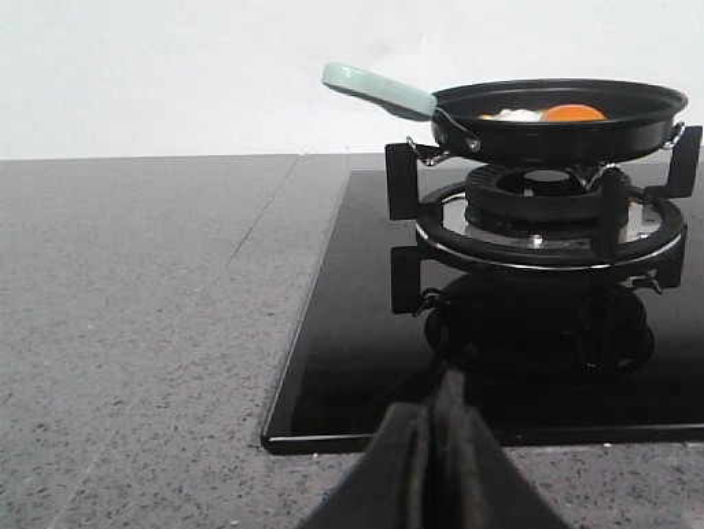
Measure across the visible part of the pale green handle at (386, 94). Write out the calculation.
True size ~ 6.4 cm
Opposite edges: (322, 72), (433, 111)
Size in the image = sqrt((433 - 322)**2 + (111 - 72)**2) = 118 px
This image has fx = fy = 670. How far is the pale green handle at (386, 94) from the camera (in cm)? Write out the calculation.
Depth = focal length * true size / size in the image = 670 * 6.4 / 118 = 36.3 cm
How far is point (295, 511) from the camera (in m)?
0.22
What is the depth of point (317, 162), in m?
0.68
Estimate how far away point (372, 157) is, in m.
0.70
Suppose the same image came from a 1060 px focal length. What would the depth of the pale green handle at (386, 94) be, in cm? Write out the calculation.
Depth = focal length * true size / size in the image = 1060 * 6.4 / 118 = 57.5 cm
